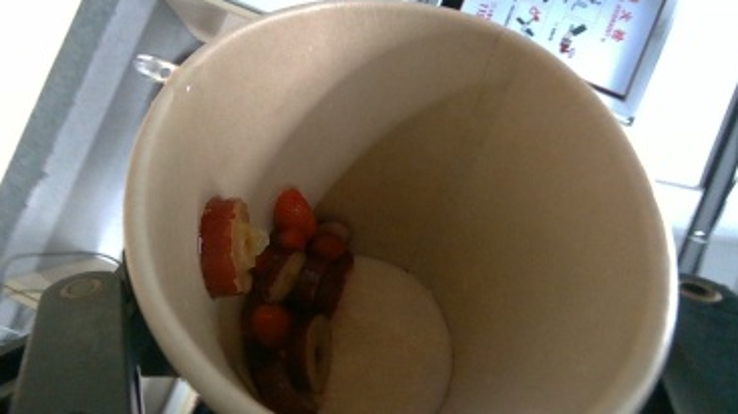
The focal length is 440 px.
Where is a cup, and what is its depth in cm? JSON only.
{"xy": [459, 181], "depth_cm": 12.1}
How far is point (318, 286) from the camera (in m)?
0.120
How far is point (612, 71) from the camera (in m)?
1.421
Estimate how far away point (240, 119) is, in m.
0.094
